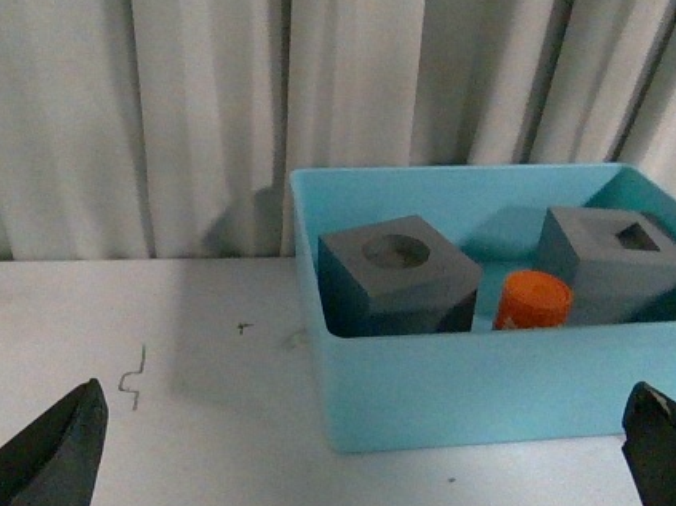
Can you see whether point 256,144 or point 381,473 is farther from the camera?
Options: point 256,144 | point 381,473
point 256,144
How far apart are point 521,125 and point 665,53 in real space, point to point?
Options: 13.1 centimetres | 22.8 centimetres
13.1 centimetres
What's the depth of point 168,149 in this frame?
Options: 54.3 centimetres | 25.5 centimetres | 12.0 centimetres | 115.6 centimetres
54.3 centimetres
